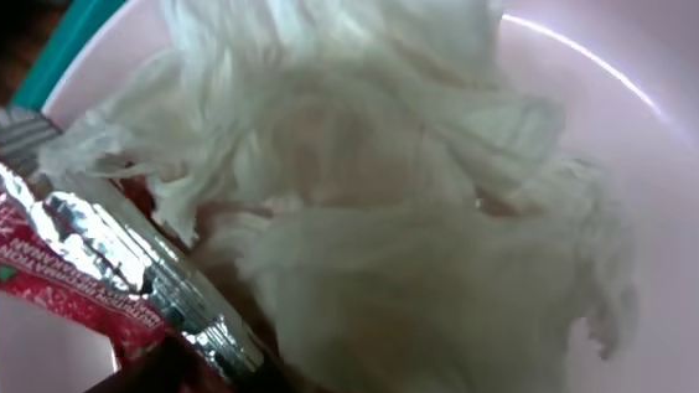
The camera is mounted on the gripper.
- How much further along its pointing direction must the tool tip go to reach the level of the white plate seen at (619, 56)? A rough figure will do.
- 15 mm
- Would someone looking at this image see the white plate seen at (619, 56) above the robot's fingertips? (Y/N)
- Y
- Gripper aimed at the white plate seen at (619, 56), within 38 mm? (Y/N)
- N
